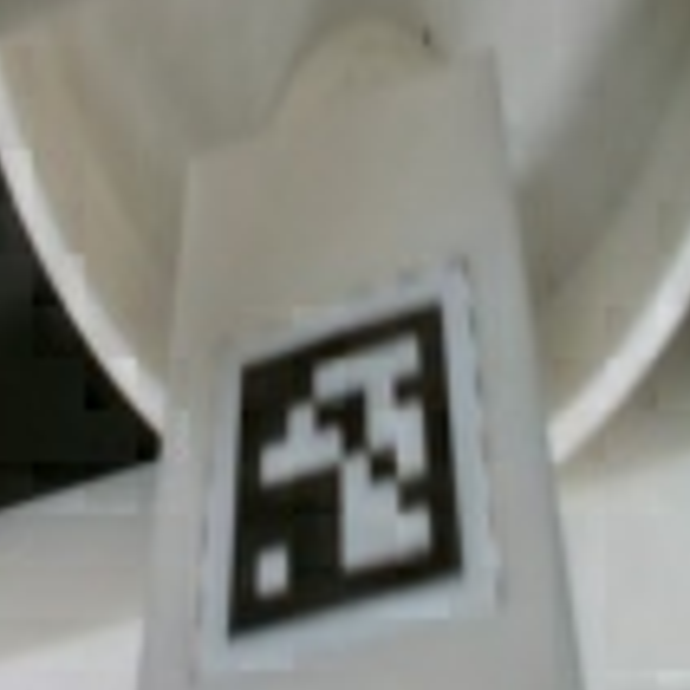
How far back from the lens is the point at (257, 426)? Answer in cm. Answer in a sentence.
The point at (257, 426) sits 9.9 cm from the camera.
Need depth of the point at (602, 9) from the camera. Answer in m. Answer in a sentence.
Relative to the camera, the point at (602, 9) sits at a depth of 0.146 m.
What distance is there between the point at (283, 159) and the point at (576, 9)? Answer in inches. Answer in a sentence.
Between the point at (283, 159) and the point at (576, 9), the distance is 2.0 in.
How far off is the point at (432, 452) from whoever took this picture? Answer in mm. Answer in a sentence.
Along the camera's viewing axis, the point at (432, 452) is 91 mm out.
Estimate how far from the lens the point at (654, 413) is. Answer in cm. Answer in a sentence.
The camera is separated from the point at (654, 413) by 14.0 cm.
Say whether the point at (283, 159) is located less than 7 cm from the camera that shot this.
No.
